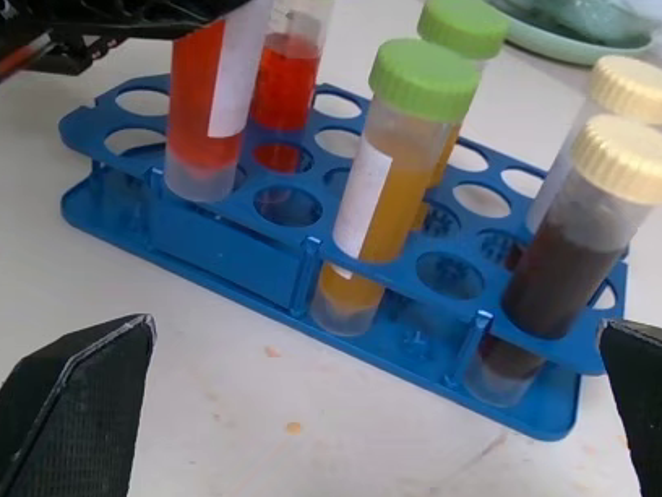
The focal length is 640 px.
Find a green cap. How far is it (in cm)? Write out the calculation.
Location: (417, 77)
Endpoints: (374, 63), (472, 96)
Apparent size = √((472 − 374)² + (96 − 63)²) = 103 px
True size ≈ 3.2 cm
Depth = focal length × true size ÷ apparent size = 640 × 3.2 ÷ 103 = 19.9 cm
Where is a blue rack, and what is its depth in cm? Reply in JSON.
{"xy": [255, 247], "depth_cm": 25.5}
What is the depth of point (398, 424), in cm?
25.4
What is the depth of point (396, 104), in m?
0.199
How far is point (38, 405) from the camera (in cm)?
6.6
